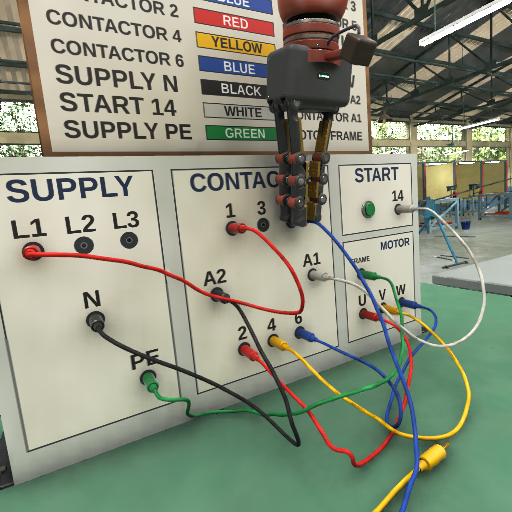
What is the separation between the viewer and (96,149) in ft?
1.28

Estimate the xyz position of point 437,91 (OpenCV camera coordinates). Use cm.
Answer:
(790.9, -716.8, 1527.2)

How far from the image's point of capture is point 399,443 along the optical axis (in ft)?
1.18

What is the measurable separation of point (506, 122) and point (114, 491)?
2768.2 centimetres

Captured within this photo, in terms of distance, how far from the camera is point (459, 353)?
54.8cm

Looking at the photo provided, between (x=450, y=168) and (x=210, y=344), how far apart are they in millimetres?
18456

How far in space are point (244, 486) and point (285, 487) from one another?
0.124ft

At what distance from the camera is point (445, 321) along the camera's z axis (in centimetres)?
68.9

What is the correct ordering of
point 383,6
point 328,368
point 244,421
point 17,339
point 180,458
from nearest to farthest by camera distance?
1. point 17,339
2. point 180,458
3. point 244,421
4. point 328,368
5. point 383,6

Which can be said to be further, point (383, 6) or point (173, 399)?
point (383, 6)

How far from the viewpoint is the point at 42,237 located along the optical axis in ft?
1.13

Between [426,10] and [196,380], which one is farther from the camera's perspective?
[426,10]

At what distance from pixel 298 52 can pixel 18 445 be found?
0.49 m

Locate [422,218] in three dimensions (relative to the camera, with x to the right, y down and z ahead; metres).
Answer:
(7.327, -1.650, 15.424)

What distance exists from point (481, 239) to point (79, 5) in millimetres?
9033

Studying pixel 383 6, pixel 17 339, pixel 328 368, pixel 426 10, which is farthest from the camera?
pixel 383 6

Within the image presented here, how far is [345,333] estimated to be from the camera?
0.55m

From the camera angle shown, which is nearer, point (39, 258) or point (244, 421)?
point (39, 258)

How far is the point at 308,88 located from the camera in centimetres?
38.5

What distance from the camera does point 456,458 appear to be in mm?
334

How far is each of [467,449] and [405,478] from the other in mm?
86

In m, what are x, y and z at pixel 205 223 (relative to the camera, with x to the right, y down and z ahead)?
(-0.061, -0.039, 0.425)

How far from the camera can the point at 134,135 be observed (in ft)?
1.33
